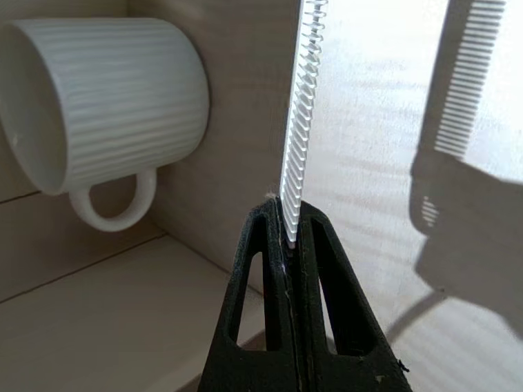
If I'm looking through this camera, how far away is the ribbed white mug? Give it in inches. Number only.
8.9

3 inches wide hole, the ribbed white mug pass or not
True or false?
false

